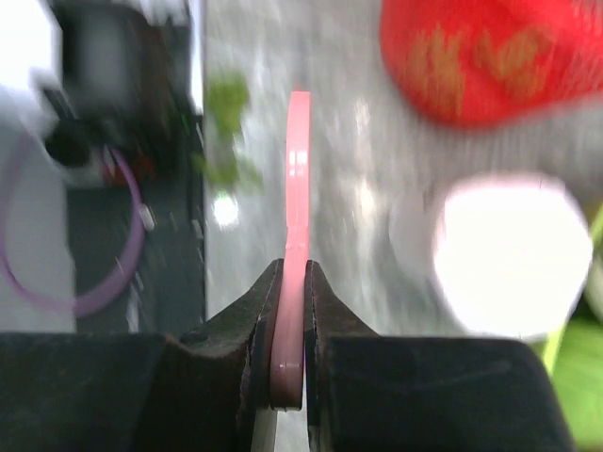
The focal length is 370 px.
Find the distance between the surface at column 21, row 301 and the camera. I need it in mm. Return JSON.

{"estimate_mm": 339}

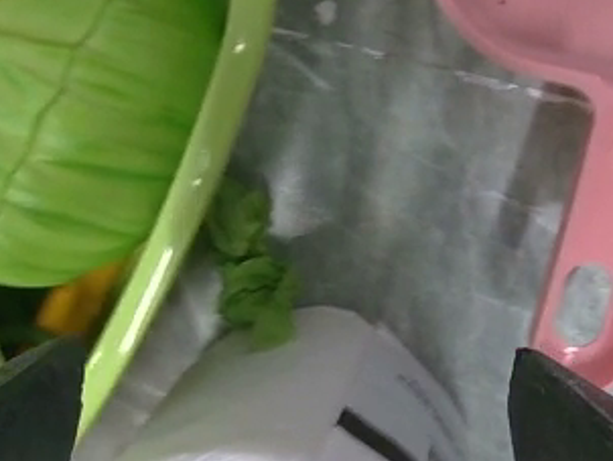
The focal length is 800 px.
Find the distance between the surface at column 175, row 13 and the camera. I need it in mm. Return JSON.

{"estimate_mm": 186}

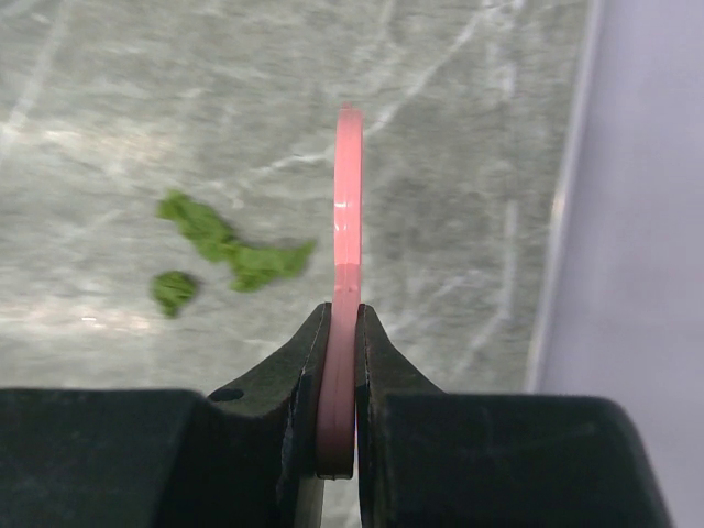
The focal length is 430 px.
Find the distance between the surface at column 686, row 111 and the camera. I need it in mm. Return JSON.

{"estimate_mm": 303}

